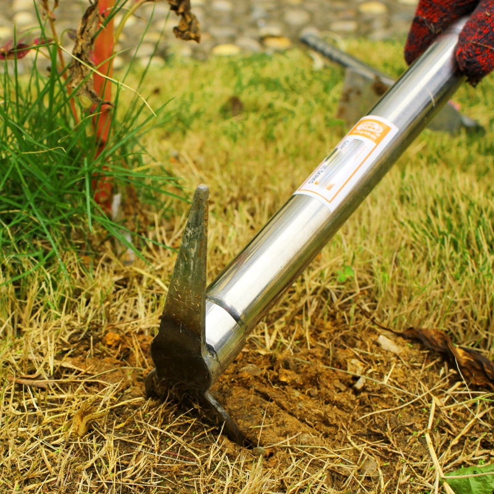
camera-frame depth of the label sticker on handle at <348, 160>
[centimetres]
I'd say 59.3 centimetres.
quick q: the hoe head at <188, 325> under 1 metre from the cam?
Yes.
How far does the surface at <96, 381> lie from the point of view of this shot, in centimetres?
The depth is 59.4 centimetres.
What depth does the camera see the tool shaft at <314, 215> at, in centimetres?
The camera is 56.9 centimetres from the tool shaft at <314, 215>.
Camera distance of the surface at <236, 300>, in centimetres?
The depth is 53.5 centimetres.
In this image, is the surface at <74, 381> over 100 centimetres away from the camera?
No.
